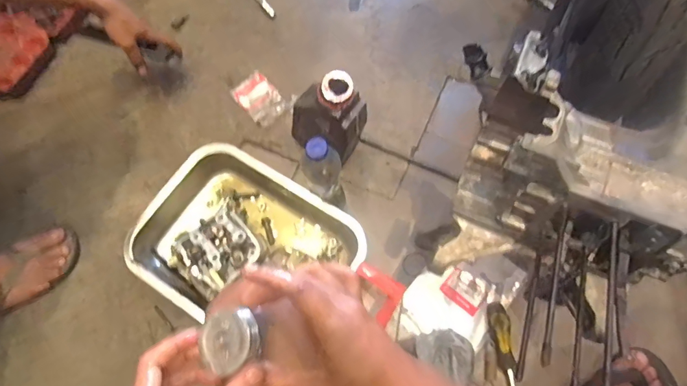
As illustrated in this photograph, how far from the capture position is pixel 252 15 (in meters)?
0.949

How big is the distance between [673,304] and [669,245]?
1.214ft

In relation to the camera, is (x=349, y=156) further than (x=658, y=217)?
Yes

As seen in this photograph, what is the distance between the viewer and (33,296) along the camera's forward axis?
2.368 feet

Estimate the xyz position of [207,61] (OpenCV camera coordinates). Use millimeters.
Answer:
(-290, -280, 913)

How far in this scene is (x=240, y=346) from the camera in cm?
32.2

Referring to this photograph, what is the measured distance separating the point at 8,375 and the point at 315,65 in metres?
0.790

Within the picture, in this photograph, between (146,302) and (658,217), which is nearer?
(658,217)

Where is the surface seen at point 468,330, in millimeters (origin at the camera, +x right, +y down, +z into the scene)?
(208, 228, 715)

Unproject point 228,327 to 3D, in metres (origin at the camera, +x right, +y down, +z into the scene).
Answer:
(-0.088, 0.102, 0.327)

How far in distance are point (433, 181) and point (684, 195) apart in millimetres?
421

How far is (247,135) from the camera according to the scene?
855mm

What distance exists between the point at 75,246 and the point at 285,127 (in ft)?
1.434

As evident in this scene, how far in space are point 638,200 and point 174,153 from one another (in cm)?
75.8

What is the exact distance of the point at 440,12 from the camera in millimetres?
1001

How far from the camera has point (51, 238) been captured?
726mm

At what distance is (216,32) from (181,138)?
0.850 ft

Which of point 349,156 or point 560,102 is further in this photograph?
point 349,156

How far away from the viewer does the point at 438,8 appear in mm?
1005

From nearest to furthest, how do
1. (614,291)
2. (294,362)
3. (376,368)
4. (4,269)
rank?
(376,368), (294,362), (614,291), (4,269)

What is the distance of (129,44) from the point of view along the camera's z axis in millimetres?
747

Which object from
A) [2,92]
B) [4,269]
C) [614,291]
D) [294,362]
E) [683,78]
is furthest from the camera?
[2,92]

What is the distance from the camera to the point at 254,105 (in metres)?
0.873
